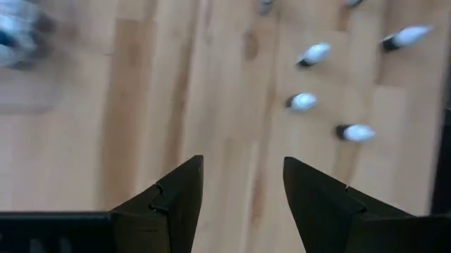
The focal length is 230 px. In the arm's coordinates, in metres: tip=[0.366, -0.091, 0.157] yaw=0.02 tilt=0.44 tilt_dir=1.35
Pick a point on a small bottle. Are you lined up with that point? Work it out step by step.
Small bottle: pixel (317, 53)
Where the gripper would land: (221, 154)
Gap right in the picture ≈ 0.091 m
Gap up in the picture ≈ 0.101 m
Picture right, in the arm's axes = (cos(yaw), sin(yaw)) = (cos(0.02), sin(0.02)) = (1.000, 0.020)
Picture up, in the arm's axes = (-sin(yaw), cos(yaw)) = (-0.020, 1.000)
Move = gap right · picture right + gap up · picture up = 0.091 · (1.000, 0.020) + 0.101 · (-0.020, 1.000) = (0.089, 0.103) m
Target = tip + move = (0.366, -0.091) + (0.089, 0.103) = (0.455, 0.012) m
Distance to move = √(0.089² + 0.103²) = 0.136 m
Lined up (within 0.02 m)? 0.136 ≥ 0.02, so no
